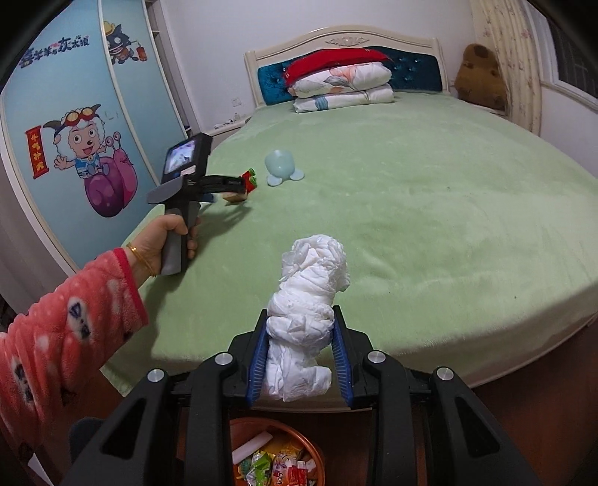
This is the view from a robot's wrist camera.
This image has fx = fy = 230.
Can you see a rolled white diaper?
yep

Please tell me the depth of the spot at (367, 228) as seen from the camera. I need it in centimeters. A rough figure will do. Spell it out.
twenty-eight centimetres

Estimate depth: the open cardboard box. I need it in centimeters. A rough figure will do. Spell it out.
no open cardboard box visible

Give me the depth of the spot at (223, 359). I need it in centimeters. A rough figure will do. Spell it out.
seven centimetres

